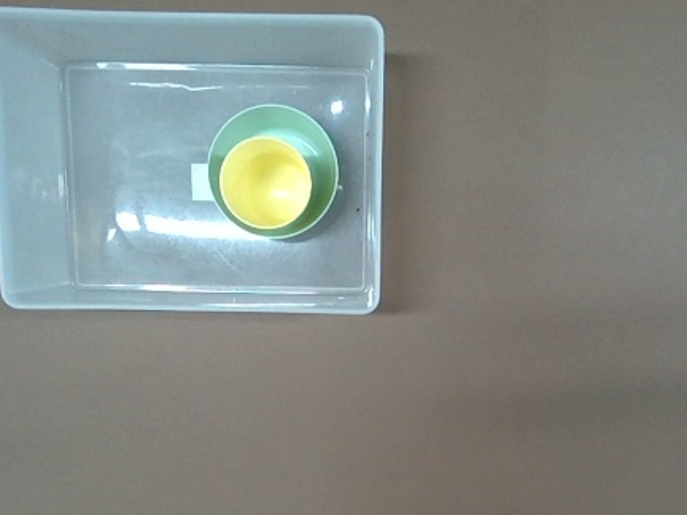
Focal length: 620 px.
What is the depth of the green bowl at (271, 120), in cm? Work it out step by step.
Physical size ≈ 12.3 cm
Edges: (273, 105), (273, 237)
Apparent size = 237 - 105 = 132 px
Distance = focal length * physical size / apparent size = 620 * 12.3 / 132 = 57.8 cm
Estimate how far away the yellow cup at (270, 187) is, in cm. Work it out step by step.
Physical size ≈ 7.8 cm
Edges: (232, 149), (298, 215)
Apparent size = sqrt((298 - 232)^2 + (215 - 149)^2) = 93 px
Distance = focal length * physical size / apparent size = 620 * 7.8 / 93 = 52.0 cm
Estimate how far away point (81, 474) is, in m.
0.642
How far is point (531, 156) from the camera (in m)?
0.608
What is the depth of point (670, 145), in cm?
61.0
